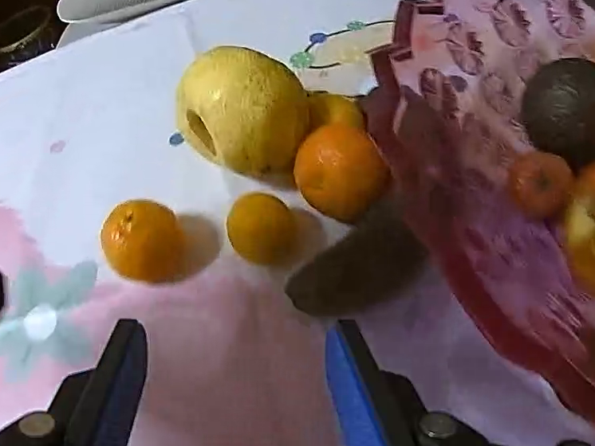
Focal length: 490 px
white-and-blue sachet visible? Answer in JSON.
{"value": false}
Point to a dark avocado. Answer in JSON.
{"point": [581, 112]}
